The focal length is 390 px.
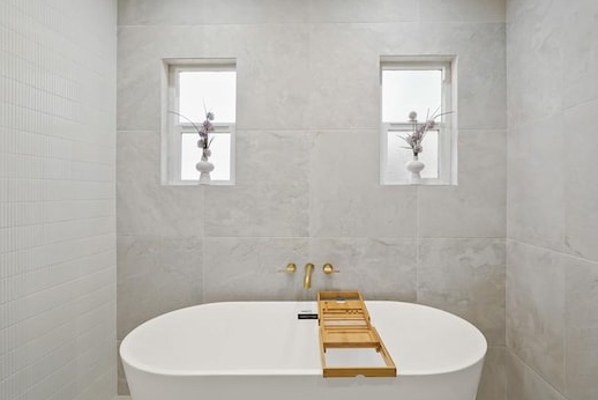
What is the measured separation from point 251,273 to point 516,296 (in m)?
1.51

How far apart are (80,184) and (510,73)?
2.45 meters

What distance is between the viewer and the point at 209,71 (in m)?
2.49

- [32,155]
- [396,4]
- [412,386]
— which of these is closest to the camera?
[412,386]

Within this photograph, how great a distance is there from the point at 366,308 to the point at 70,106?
6.16 ft

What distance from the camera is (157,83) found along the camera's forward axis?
2.35m

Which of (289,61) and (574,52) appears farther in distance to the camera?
(289,61)

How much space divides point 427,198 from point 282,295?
1.04 meters

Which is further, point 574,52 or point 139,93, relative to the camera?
point 139,93

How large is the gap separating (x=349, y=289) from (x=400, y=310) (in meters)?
0.31

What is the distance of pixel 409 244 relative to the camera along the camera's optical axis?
2.33 metres

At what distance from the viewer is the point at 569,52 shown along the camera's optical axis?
168 centimetres

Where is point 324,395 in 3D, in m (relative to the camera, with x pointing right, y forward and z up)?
(0.09, 1.43, -0.70)

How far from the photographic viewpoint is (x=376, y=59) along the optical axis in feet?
7.52

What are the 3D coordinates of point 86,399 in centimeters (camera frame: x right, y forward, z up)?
(-113, 212, -105)

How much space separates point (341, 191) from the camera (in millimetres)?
2339

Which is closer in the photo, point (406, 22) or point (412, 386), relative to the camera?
point (412, 386)

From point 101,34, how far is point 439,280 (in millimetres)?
2411

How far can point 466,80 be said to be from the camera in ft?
7.47

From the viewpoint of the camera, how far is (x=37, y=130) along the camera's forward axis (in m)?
1.74

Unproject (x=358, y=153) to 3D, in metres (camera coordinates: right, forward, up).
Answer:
(0.36, 2.32, 0.28)

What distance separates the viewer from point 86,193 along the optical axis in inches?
82.4

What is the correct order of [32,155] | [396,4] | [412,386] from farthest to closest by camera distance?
1. [396,4]
2. [32,155]
3. [412,386]
